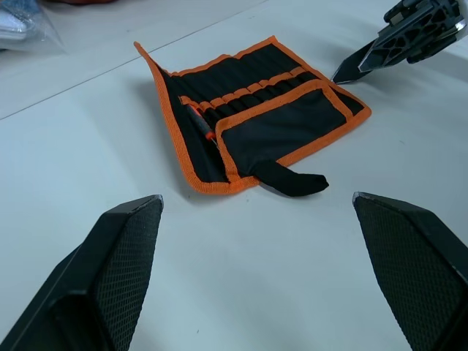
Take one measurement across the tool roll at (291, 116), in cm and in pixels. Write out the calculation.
Physical size ≈ 19.5 cm
Opposite edges: (166, 121), (370, 113)
Apparent size = sqrt((370 - 166)^2 + (121 - 113)^2) = 204 px
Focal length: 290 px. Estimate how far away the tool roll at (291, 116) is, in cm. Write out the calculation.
Depth = focal length * physical size / apparent size = 290 * 19.5 / 204 = 27.7 cm
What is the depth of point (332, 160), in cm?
24.2
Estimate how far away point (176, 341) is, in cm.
15.3
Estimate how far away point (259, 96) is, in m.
0.29
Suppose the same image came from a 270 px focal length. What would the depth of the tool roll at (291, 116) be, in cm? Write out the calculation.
Depth = focal length * physical size / apparent size = 270 * 19.5 / 204 = 25.8 cm
